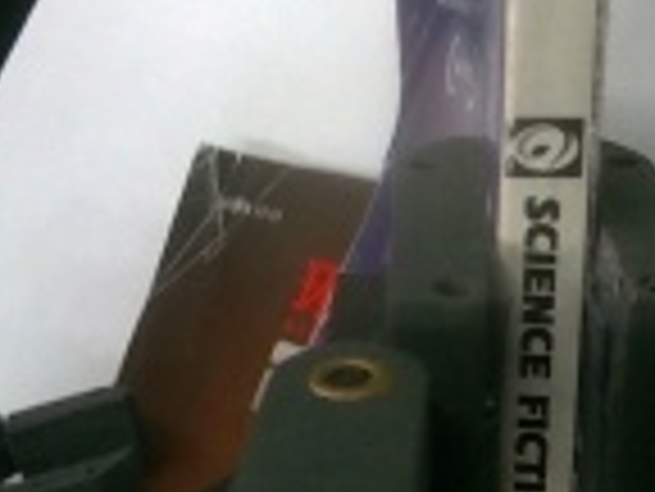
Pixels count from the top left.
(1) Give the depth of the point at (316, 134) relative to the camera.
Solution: 350 millimeters
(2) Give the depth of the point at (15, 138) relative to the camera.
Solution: 504 millimeters
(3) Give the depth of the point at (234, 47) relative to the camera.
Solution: 405 millimeters
